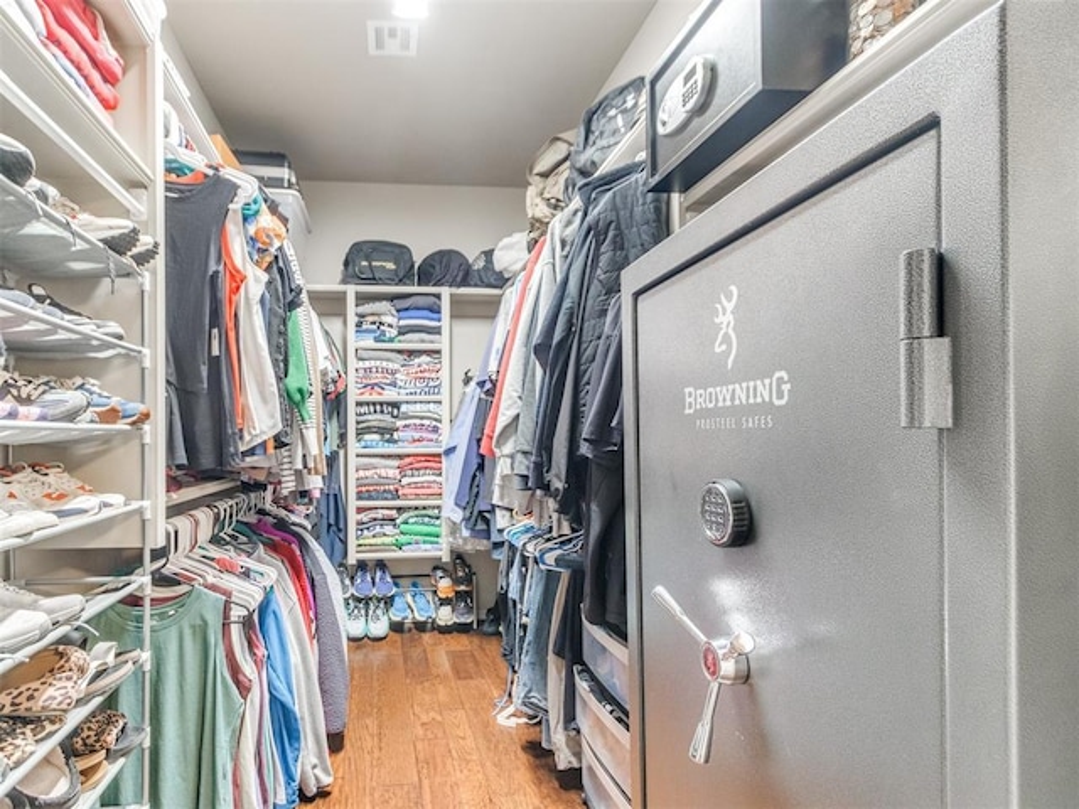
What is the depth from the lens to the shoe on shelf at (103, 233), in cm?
119.2
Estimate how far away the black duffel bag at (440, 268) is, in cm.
370.9
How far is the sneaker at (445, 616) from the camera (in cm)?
357.6
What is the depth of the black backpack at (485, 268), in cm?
371.3
